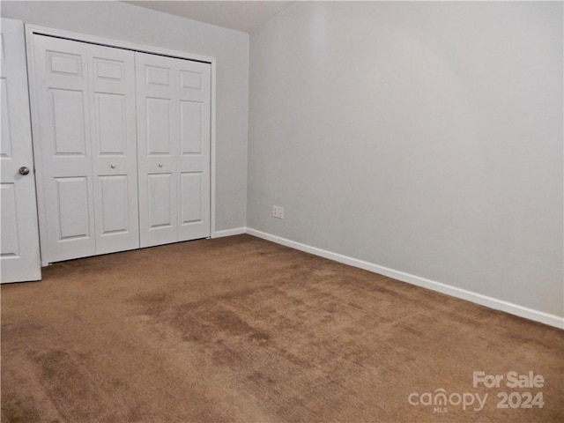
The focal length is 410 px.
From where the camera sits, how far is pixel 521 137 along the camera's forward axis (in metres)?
2.66

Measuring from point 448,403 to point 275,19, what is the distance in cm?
387

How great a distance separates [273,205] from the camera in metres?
4.61

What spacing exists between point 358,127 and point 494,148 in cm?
119

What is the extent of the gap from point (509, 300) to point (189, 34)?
149 inches

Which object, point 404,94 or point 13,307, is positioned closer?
point 13,307

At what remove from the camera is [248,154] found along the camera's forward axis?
4859mm

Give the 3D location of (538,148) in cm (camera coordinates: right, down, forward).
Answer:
(163, -40, 260)

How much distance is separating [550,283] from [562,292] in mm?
82

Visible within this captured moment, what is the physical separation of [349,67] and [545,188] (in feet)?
6.16

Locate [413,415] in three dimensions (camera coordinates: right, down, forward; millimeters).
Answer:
(562, 870, 1747)

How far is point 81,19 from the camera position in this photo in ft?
11.6

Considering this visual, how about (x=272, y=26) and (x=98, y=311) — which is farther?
(x=272, y=26)

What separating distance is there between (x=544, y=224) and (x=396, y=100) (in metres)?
1.42

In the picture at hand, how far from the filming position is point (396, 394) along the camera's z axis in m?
1.88

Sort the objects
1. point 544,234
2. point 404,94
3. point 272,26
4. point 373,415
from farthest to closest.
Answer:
1. point 272,26
2. point 404,94
3. point 544,234
4. point 373,415

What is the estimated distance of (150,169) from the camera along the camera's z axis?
4.14 meters

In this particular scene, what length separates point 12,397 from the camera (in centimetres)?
178

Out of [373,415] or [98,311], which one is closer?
[373,415]

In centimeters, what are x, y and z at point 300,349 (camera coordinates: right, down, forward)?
(10, 76, 226)

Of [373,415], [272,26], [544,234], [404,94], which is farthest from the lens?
[272,26]

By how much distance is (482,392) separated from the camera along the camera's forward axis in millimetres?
1923

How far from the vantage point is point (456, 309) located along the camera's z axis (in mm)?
2844
